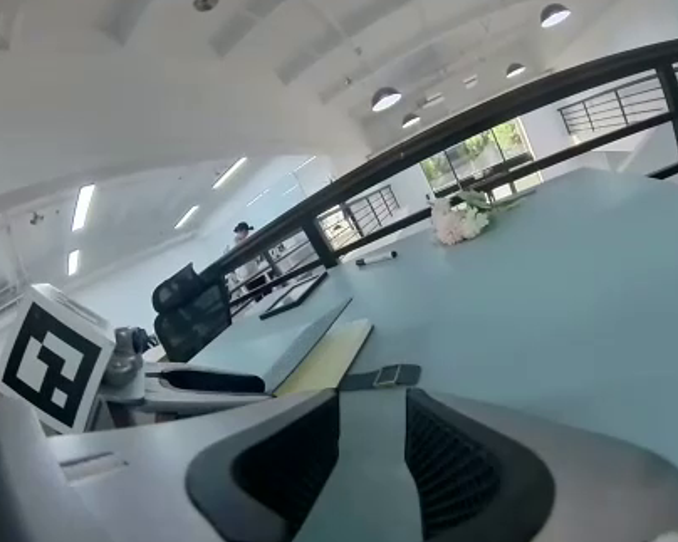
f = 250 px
1. Could you figure out which of point 299,297 and point 589,358 is farther away?
My answer is point 299,297.
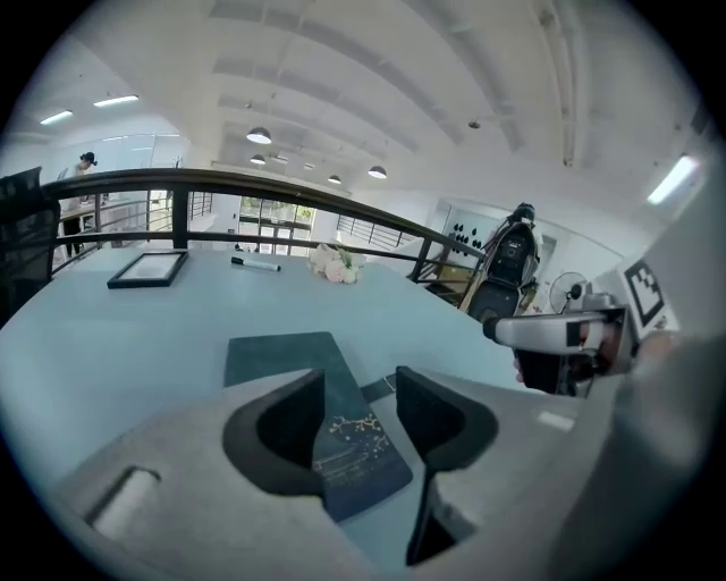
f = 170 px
2. Could you figure out which of point 404,396 and point 445,404 is farther away?
My answer is point 404,396.
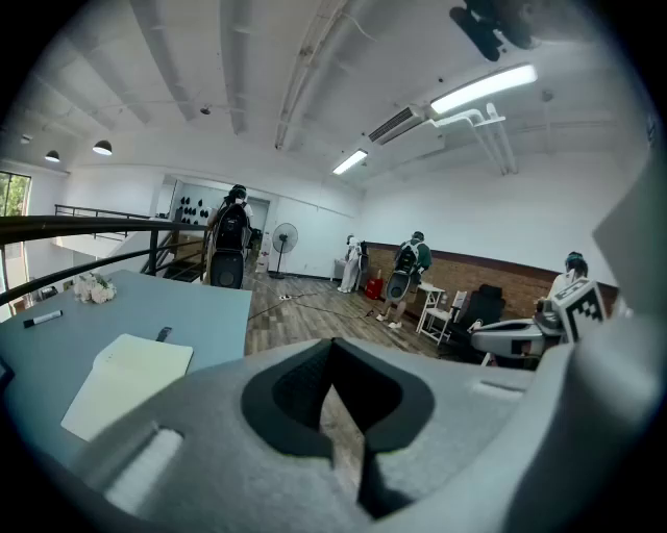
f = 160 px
3. Could you figure out which of point 201,303 and point 360,166 is farther away?
My answer is point 360,166.
